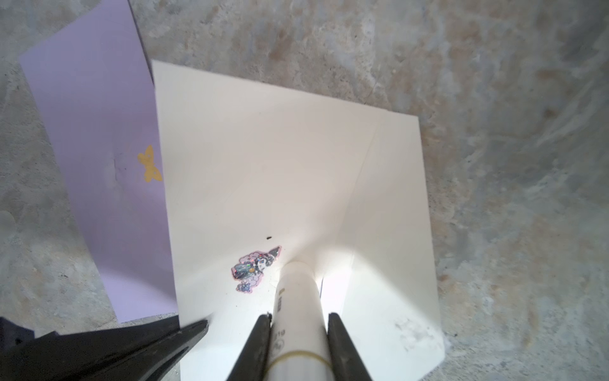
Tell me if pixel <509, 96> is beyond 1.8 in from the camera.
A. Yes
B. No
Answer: A
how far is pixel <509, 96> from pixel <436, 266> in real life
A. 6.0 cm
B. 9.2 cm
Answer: B
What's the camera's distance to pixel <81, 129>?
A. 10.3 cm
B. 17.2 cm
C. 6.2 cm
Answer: B
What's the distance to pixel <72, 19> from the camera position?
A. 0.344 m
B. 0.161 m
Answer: B
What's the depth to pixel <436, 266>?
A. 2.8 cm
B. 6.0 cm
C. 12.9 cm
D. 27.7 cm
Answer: C
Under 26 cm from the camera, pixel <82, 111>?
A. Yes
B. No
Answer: A
